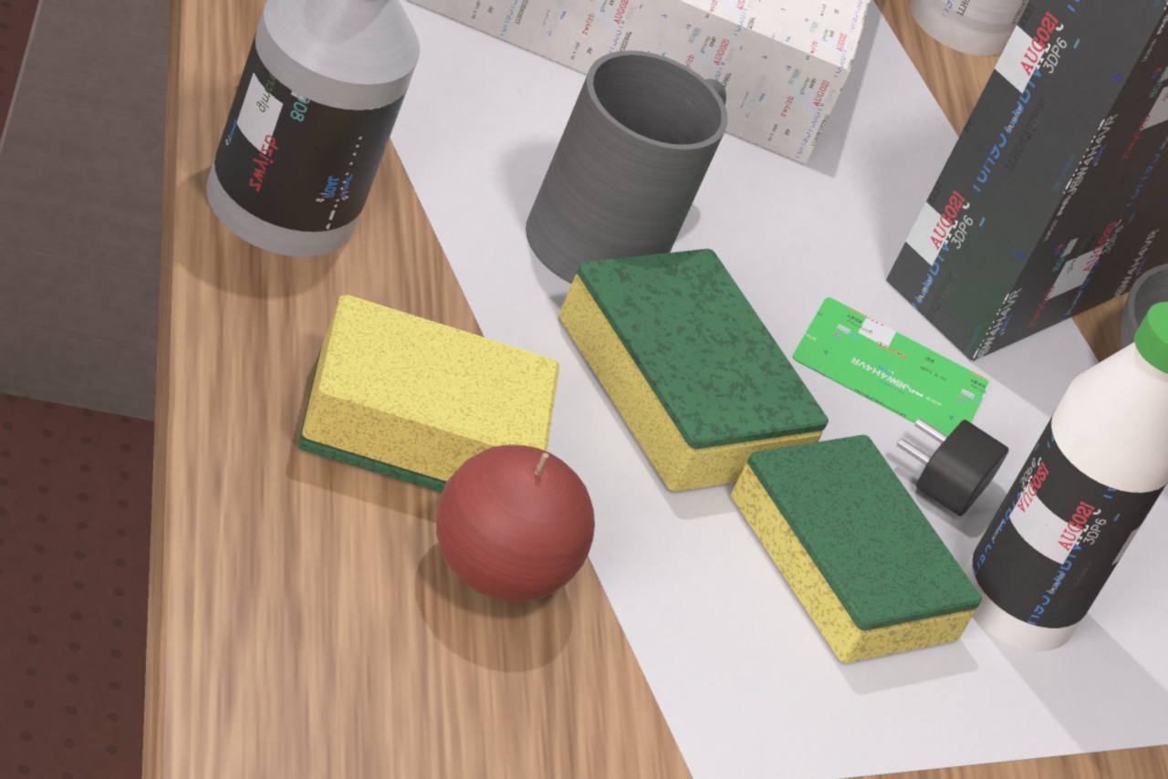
<question>For this image, determine the depth of the charger near (957, 464). [cm] Roughly is fine. Number only.</question>
<answer>151</answer>
<question>For this image, determine the depth of the mug near (623, 170). [cm] Roughly is fine. Number only.</question>
<answer>150</answer>
<question>For this image, determine the depth of the sponge near (688, 364). [cm] Roughly is fine. Number only.</question>
<answer>148</answer>
